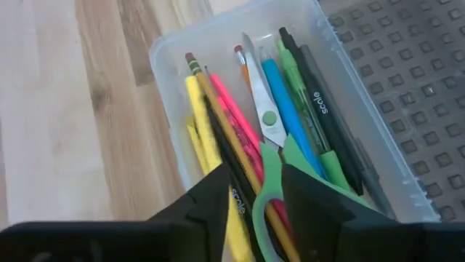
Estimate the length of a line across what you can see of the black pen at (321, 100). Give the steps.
Actual span ≈ 13.6 cm
Edges: (291, 35), (363, 191)
Apparent span = √((363 − 291)² + (191 − 35)²) = 172 px
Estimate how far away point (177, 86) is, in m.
0.204
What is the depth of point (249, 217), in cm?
16.6
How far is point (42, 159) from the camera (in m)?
0.207
